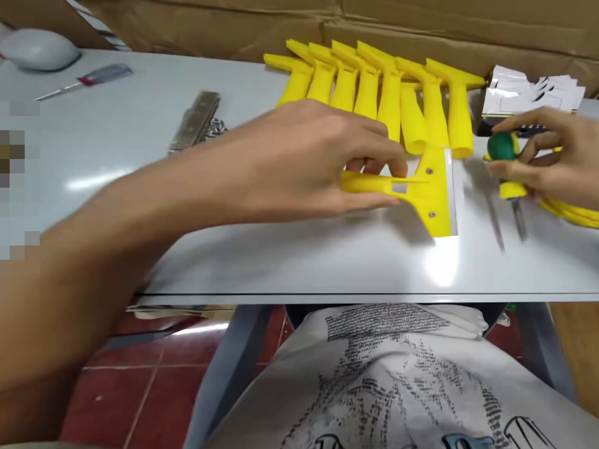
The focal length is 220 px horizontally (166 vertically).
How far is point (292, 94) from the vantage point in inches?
11.31

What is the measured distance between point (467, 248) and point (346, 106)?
0.837 feet

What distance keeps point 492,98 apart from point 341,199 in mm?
261

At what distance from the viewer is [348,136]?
109mm

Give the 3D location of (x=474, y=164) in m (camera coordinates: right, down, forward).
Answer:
(0.193, -0.096, 0.203)

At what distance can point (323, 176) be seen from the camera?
0.398 ft

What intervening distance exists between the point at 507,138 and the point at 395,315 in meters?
0.377

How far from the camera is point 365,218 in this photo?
220 mm

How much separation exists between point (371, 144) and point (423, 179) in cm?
6.9

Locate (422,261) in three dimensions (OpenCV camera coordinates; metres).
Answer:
(0.112, 0.050, 0.191)

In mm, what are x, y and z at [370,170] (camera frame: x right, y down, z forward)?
(53, -58, 170)

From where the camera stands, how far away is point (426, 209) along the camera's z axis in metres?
0.157

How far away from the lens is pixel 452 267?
0.181m

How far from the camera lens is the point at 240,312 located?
1.373 ft

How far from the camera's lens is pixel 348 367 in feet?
0.987

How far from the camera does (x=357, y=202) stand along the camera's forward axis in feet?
0.473
